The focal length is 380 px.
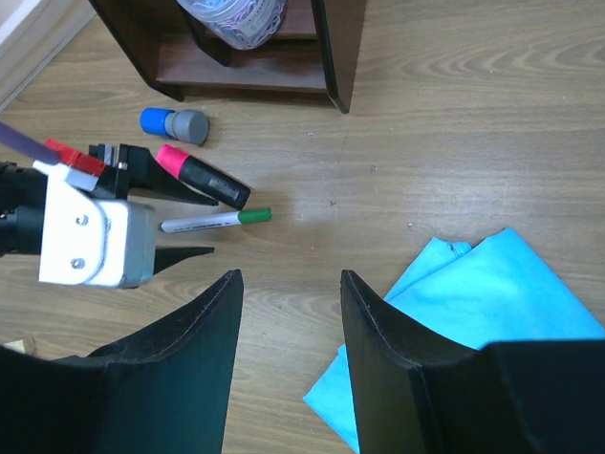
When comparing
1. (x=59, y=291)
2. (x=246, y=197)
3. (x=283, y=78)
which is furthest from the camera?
(x=59, y=291)

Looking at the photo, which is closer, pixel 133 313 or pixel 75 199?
pixel 75 199

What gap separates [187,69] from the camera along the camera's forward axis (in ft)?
1.115

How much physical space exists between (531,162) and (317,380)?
0.853 feet

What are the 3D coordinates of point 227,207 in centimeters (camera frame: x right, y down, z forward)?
(-7.4, -1.9, 37.6)

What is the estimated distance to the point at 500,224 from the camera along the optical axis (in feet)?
0.984

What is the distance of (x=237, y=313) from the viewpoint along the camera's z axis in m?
0.137

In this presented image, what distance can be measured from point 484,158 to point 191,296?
0.993 ft

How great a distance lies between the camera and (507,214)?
0.980ft

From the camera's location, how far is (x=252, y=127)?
0.370 metres

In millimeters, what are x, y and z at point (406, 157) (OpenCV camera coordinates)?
(90, -60, 324)

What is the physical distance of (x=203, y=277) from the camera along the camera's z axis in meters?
0.381

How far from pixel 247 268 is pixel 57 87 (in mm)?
329

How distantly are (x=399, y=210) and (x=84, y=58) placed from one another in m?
0.403

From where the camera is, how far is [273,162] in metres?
0.362

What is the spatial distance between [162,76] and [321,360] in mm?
300

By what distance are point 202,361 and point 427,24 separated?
0.339 m

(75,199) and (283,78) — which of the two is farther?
(283,78)

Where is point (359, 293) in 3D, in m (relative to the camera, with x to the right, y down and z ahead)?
(0.017, 0.020, 0.114)

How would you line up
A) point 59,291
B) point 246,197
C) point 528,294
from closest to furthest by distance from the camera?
1. point 528,294
2. point 246,197
3. point 59,291

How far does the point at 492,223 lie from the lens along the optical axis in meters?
0.302

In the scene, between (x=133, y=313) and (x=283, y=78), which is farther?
(x=133, y=313)

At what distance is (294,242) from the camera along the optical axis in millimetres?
353
